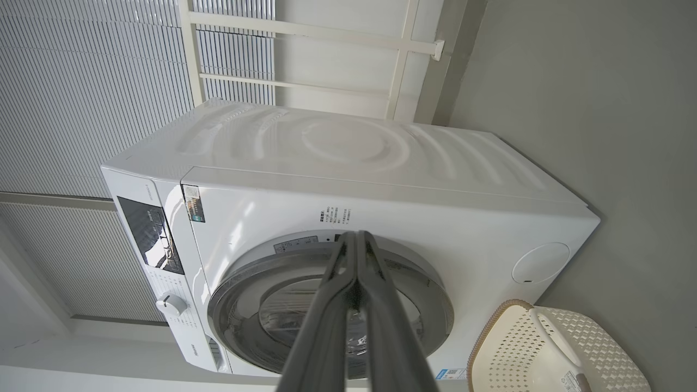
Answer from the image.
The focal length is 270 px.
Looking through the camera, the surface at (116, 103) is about 1109 mm away.
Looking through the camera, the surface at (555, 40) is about 552 mm away.
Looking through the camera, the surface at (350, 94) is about 1123 mm away.
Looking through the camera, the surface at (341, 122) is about 657 mm away.
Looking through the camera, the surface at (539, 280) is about 494 mm away.
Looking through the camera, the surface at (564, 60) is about 528 mm away.
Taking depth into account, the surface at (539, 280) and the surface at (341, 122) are 531 mm apart.
